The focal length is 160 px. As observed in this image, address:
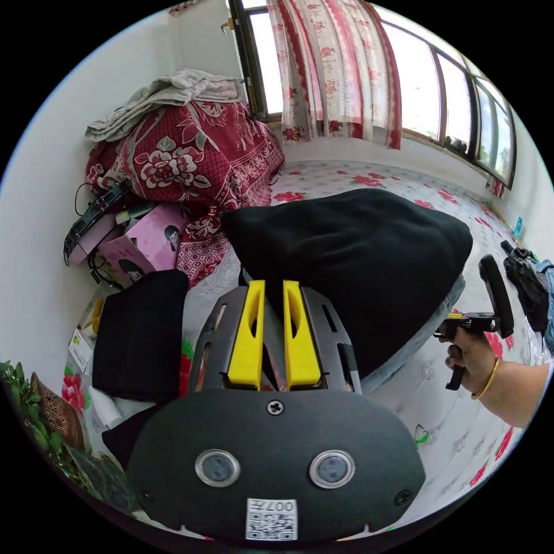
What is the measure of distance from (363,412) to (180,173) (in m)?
0.504

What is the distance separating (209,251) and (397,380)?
482 mm

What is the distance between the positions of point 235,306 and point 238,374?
0.139ft

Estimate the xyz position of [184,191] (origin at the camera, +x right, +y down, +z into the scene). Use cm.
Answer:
(-25.5, -24.3, 35.3)

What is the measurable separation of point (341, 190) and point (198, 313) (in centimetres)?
74.8

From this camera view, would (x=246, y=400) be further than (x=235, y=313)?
No

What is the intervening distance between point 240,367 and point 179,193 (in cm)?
47.0

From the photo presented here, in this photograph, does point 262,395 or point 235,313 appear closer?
point 262,395

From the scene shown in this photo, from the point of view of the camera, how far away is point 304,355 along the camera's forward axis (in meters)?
0.070

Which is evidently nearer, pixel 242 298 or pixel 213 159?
pixel 242 298

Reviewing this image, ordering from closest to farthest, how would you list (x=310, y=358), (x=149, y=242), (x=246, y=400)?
(x=246, y=400) → (x=310, y=358) → (x=149, y=242)

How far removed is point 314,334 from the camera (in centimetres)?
8.0

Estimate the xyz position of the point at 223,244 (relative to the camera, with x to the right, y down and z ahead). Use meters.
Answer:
(-0.152, -0.098, 0.412)

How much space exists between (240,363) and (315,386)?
35 millimetres

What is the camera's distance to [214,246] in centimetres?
40.2

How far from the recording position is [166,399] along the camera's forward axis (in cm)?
17.9

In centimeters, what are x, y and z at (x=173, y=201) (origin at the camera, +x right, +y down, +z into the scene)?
(-30.8, -23.2, 38.0)

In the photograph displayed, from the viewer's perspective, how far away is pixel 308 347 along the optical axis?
7.4cm

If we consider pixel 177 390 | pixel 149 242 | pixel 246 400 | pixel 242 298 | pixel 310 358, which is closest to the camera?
pixel 246 400

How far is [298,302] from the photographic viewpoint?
0.100m

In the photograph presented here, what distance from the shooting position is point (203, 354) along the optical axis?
6.9cm

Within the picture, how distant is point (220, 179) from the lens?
37.8 cm

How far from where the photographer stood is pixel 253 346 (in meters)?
0.074
